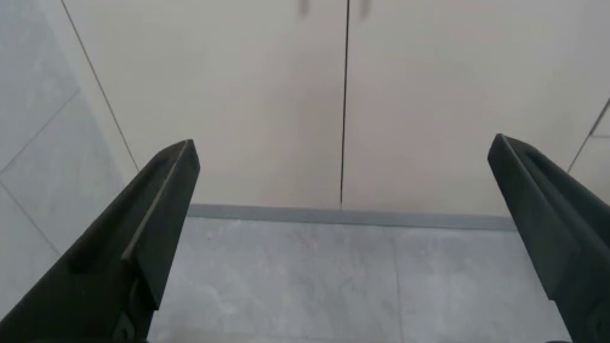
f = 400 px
What's the distance from my viewpoint to the spot at x=16, y=274 (m)? Number only. 0.536
Depth reading at the spot at x=383, y=124 (m)? Number only. 0.641
How far is the spot at x=180, y=80 away from the spot at x=349, y=319 (m)? Number only. 0.522
Distance of the spot at x=16, y=274 relative to the spot at x=383, y=124 (m)? Number only. 0.568
Need depth of the spot at x=45, y=143 from the camera. (Unit: m) Number only. 0.576
